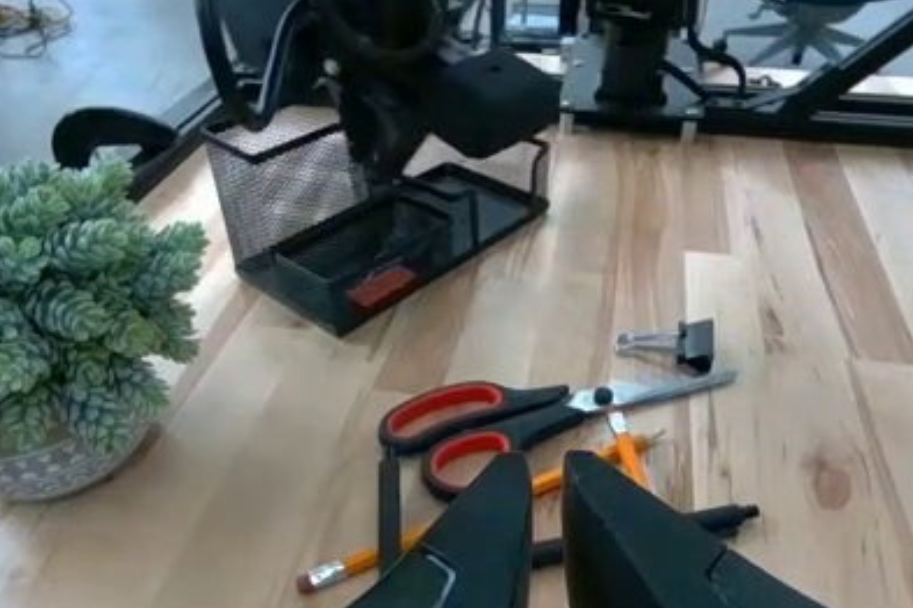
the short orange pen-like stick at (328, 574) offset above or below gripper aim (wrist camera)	down by 13 centimeters
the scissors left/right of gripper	left
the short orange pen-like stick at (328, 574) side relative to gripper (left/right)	left
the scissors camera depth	38 centimeters
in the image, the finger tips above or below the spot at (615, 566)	above
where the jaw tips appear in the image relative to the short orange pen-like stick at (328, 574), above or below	above
